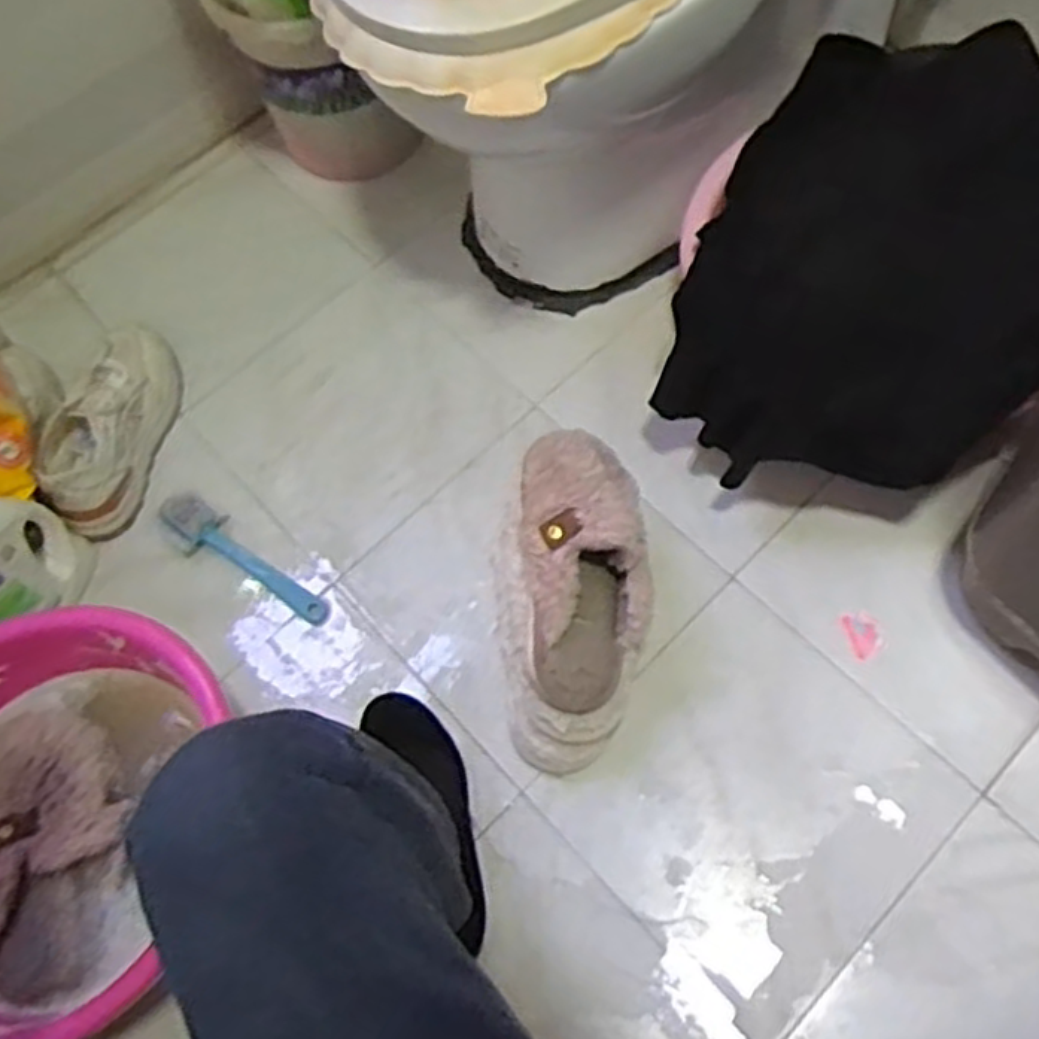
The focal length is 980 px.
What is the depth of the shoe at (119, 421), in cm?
109.2
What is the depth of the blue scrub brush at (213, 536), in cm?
104.0
